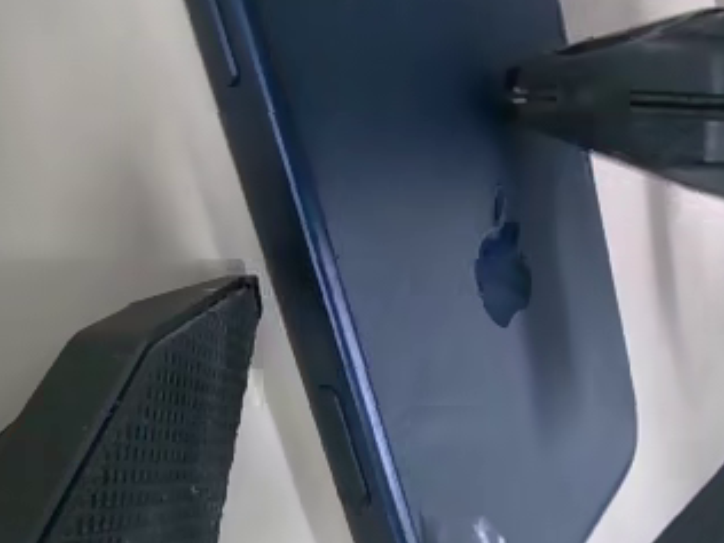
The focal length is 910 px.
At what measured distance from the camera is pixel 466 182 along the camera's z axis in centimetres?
13.0

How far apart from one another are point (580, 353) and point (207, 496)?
0.091m

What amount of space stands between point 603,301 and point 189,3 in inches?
3.96

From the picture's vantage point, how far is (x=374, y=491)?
0.117 m

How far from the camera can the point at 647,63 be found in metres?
0.126

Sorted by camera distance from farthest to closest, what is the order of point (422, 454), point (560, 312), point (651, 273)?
point (651, 273) > point (560, 312) > point (422, 454)

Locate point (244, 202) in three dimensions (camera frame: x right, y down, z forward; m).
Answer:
(-0.014, -0.008, 0.109)

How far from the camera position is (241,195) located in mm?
108

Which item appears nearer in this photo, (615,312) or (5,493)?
(5,493)

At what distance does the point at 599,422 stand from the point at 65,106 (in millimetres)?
116

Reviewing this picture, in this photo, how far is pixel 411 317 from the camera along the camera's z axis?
0.120m

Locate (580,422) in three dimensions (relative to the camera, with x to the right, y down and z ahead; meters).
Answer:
(0.040, 0.028, 0.162)

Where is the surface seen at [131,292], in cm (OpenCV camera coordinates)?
(-2.4, 0.2, 9.9)

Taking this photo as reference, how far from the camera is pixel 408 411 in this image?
0.392 ft

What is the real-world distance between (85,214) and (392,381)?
1.72 inches

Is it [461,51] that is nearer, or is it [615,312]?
[461,51]

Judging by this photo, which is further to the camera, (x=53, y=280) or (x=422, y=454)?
(x=422, y=454)

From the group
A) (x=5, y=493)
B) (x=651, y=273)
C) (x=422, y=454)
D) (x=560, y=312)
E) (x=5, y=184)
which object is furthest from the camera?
(x=651, y=273)

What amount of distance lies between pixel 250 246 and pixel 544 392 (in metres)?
0.064

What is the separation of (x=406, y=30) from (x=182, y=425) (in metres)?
0.062

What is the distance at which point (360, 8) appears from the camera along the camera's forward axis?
112 millimetres

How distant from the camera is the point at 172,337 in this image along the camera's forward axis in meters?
0.081

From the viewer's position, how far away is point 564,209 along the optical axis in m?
0.156
